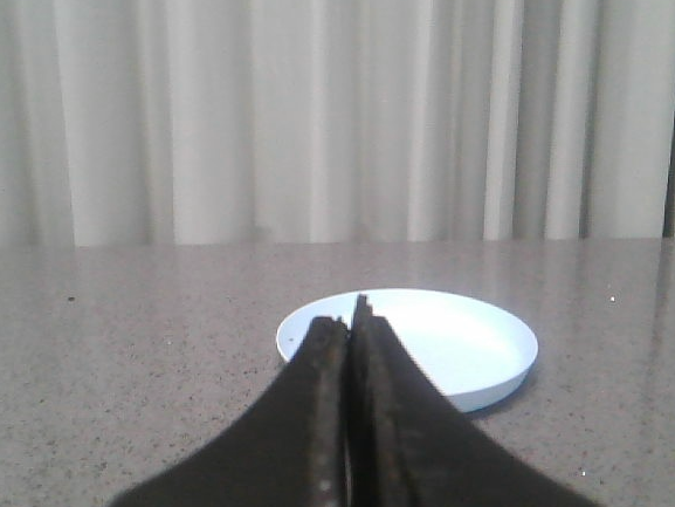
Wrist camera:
Input: From this vantage point, how far off is the spot at [323, 26], in centimetres?
Output: 70.1 centimeters
Input: The spot at [13, 317] vs the spot at [615, 82]: is the first one farther from the camera? (Y/N)
Output: N
Input: Looking at this photo, what's the depth of the spot at [398, 350], in centimetres?
Output: 10.4 centimeters
Input: Find the distance between the spot at [592, 341] and the camera. Report lengths in centimetres.
Output: 44.9 centimeters
Input: Need depth of the spot at [157, 6] from the camera. Report lengths in centimetres.
Output: 70.7 centimeters
Input: Let me know the depth of the spot at [564, 103]. Report lengths in centimetres.
Output: 73.7 centimeters
